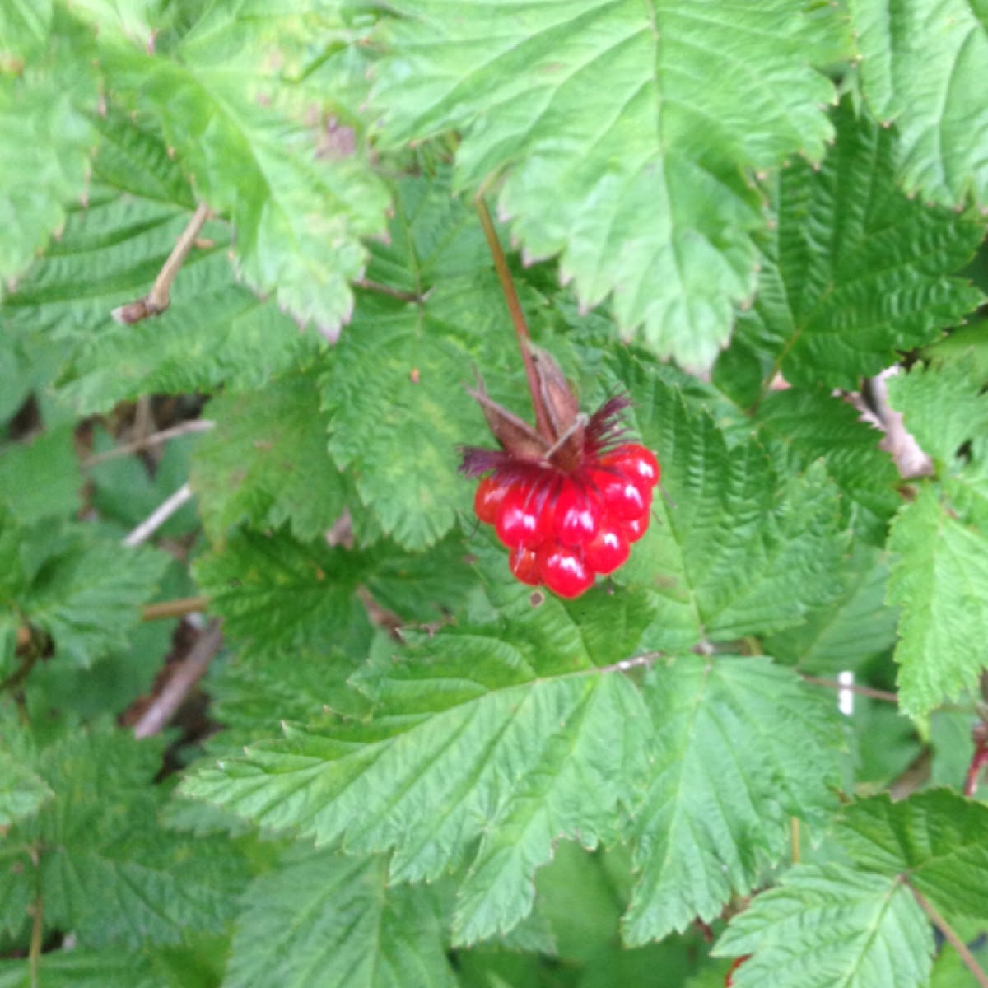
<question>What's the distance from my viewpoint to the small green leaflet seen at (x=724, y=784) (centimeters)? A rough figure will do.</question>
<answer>Around 13 cm</answer>
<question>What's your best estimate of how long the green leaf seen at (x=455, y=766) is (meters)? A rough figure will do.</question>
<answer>Around 0.04 m</answer>
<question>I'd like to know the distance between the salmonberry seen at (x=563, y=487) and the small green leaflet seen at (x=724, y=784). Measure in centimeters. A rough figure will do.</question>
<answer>Around 3 cm</answer>
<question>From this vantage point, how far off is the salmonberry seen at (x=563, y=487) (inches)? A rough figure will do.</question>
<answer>Around 4 in</answer>
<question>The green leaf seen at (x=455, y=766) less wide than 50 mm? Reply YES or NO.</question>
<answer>YES</answer>
